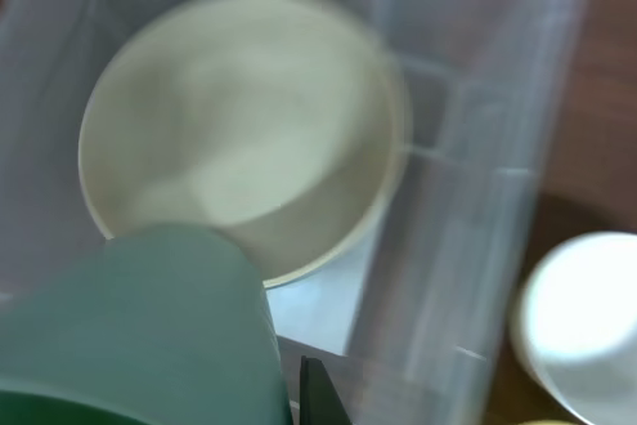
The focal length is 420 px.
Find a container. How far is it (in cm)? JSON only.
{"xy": [393, 314], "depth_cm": 30.2}
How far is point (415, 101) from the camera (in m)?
0.340
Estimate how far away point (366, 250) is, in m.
0.311
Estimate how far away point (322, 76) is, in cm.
29.8
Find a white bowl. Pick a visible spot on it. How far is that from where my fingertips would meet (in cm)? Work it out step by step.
Where the fingertips would meet: pixel (275, 383), depth ≈ 9.5 cm
White bowl: pixel (245, 133), depth ≈ 31.1 cm
Forward = object depth - fingertip depth = 31.1 - 9.5 = 21.6 cm
Right of the fingertips ≈ -2.3 cm
Down from the fingertips ≈ -10.7 cm
Straight-line distance = sqrt(forward^2 + right^2 + down^2) = sqrt(21.6^2 + (-2.3)^2 + (-10.7)^2) = 24.2 cm
